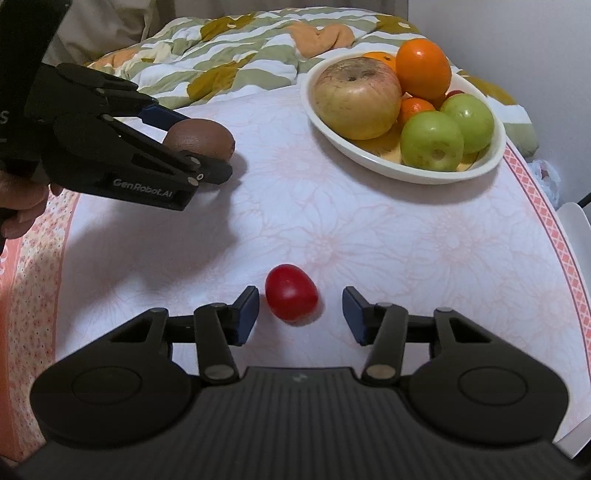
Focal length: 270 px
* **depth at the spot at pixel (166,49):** 76 centimeters
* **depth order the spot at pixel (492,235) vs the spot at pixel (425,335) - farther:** The spot at pixel (492,235)
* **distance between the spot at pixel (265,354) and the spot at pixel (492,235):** 19 centimeters
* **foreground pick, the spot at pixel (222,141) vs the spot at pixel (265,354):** The spot at pixel (265,354)
